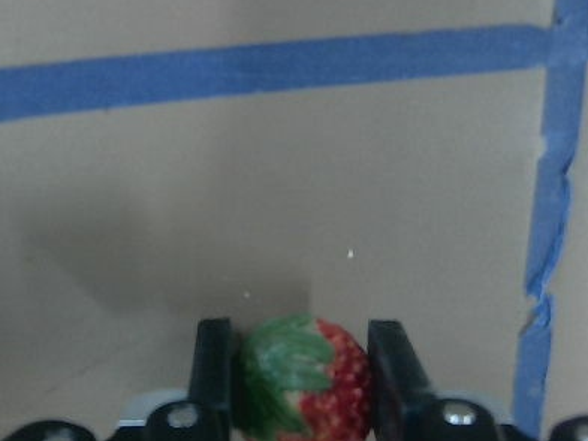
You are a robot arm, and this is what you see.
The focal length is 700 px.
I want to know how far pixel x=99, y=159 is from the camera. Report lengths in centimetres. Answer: Its depth is about 13.4 centimetres.
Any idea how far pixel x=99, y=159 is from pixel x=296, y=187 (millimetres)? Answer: Roughly 41 millimetres in a straight line.
